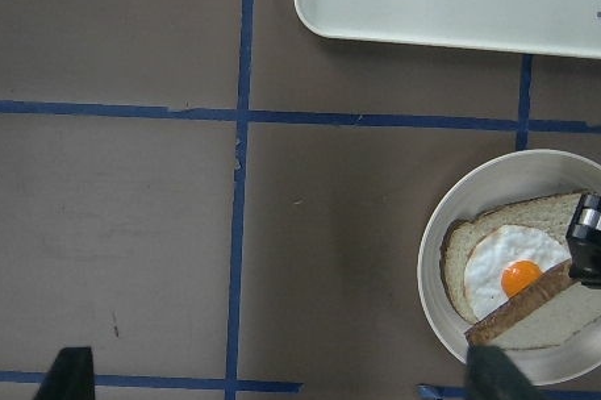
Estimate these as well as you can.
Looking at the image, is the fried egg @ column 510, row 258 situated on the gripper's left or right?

Right, I think.

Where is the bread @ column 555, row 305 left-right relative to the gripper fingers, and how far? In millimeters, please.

About 238 millimeters to the right, I think.

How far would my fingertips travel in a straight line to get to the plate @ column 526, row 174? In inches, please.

I'd put it at 16.7 inches.

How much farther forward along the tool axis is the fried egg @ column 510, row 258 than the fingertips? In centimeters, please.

33.7 centimeters from the fingertips.

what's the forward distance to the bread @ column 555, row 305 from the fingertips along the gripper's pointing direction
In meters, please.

Around 0.301 meters forward.

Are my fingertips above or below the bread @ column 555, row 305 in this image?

The fingertips appear below the bread @ column 555, row 305 in the image.

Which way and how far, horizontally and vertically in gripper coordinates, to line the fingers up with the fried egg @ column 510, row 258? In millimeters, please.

Move the gripper 219 millimeters to the right and 76 millimeters down.

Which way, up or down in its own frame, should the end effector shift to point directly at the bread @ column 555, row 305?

For pointing at the bread @ column 555, row 305, the required vertical shift in the end effector's frame is down.

